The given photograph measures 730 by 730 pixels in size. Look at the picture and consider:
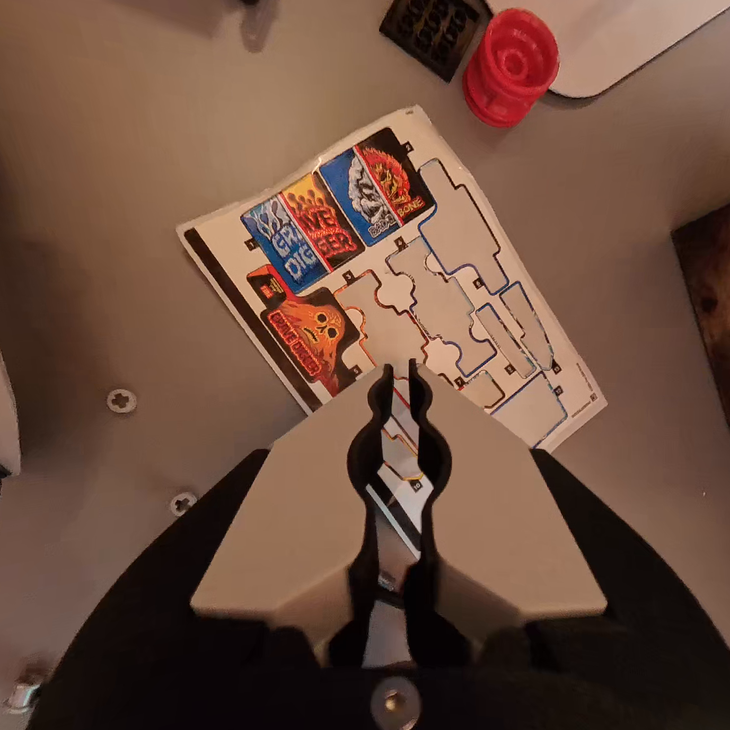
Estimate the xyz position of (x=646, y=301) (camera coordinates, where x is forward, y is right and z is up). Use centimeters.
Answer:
(18.7, 12.9, 2.8)

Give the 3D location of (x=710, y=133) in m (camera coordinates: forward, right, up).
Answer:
(0.204, 0.167, 0.110)

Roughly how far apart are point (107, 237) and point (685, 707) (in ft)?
0.594

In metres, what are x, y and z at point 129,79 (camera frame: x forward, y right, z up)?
(0.158, -0.076, 0.092)

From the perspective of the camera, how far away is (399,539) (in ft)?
0.505

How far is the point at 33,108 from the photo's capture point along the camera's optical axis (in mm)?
152

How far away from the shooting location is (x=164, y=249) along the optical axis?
0.154 metres

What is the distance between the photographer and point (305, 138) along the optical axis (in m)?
0.167

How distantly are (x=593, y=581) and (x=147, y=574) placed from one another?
7.1 cm

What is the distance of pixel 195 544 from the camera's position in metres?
0.072

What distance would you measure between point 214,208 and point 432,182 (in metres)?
0.081

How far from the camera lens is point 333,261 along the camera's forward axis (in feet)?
0.538

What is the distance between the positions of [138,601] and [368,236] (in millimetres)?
137

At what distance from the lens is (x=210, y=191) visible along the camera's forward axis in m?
0.159

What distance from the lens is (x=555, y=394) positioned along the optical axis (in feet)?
0.569

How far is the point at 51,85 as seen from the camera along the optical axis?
154 millimetres
